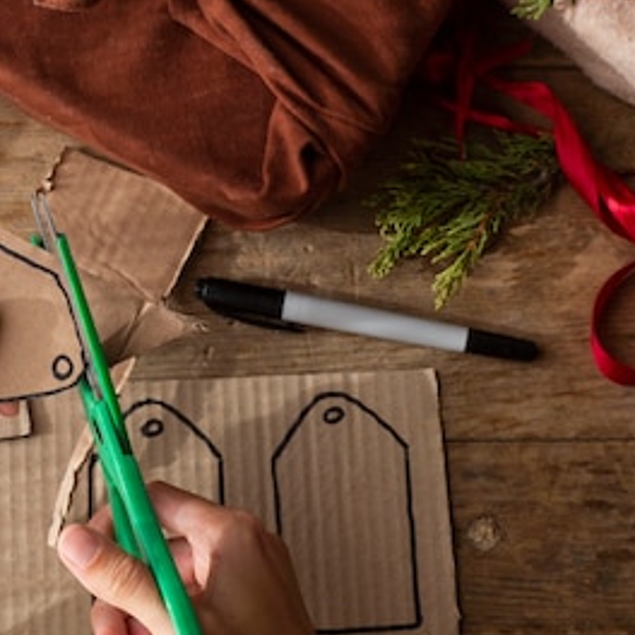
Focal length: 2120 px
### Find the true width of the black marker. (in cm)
1.2 cm

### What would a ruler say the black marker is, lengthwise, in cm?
14.2 cm

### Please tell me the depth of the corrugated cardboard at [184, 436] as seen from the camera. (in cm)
86.3 cm

